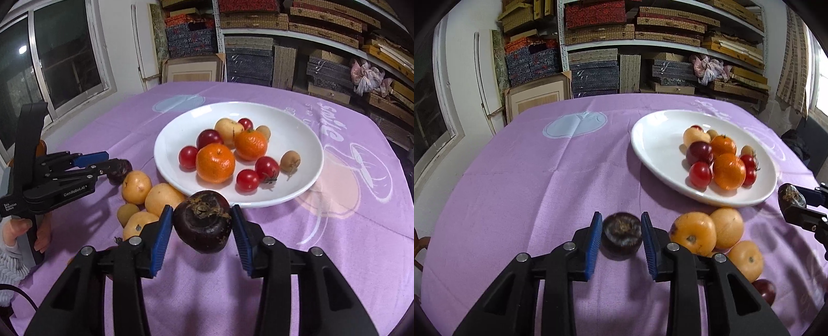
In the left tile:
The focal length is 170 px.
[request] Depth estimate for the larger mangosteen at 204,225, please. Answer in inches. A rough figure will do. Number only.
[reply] 4
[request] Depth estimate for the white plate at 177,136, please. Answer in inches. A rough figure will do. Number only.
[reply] 11
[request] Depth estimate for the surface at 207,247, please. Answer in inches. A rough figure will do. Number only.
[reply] 4
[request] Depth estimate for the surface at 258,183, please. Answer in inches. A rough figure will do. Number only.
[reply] 7
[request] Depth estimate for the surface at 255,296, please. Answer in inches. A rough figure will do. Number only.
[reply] 4
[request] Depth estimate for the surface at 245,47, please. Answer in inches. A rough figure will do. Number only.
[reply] 40
